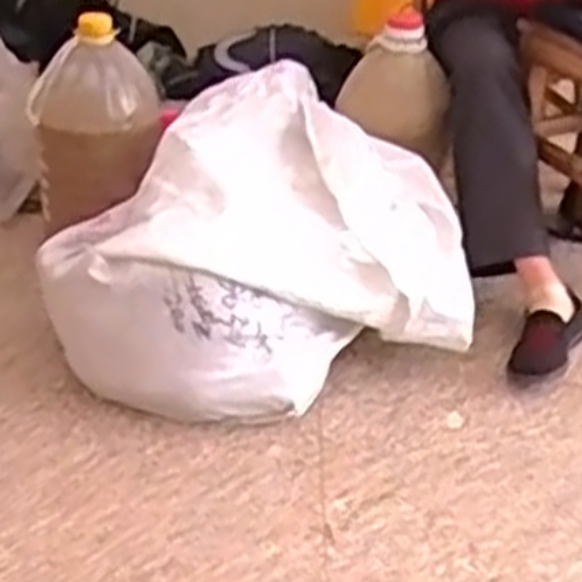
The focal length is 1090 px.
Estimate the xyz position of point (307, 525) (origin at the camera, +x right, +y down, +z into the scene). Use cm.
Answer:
(2.0, 28.2, 129.6)

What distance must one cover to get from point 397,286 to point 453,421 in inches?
7.93

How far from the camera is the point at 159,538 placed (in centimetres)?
125.2

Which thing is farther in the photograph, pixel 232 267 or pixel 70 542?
pixel 232 267

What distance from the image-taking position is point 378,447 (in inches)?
56.46

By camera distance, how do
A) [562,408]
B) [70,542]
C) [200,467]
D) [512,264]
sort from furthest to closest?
[512,264] > [562,408] > [200,467] > [70,542]

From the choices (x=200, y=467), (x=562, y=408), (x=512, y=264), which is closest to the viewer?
(x=200, y=467)

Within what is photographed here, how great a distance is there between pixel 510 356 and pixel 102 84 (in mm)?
715

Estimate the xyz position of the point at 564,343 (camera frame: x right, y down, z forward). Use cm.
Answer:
(39.3, 7.5, 157.3)

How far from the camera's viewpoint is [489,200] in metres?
1.695

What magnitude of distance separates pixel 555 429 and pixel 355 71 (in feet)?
2.088

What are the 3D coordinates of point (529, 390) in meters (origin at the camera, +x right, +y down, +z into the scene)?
(0.339, 0.143, 1.555)

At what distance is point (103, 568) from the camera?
1.208 m

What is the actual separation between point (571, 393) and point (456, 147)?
1.411ft

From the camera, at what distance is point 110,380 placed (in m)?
1.423

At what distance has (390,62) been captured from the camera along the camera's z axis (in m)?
1.720

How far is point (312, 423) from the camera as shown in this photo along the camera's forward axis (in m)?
1.449

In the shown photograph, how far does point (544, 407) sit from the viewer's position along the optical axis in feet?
5.009

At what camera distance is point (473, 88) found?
171.1cm

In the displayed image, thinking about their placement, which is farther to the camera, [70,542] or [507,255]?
[507,255]

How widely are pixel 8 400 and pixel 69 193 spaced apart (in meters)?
0.400

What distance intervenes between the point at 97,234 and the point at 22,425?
0.276m
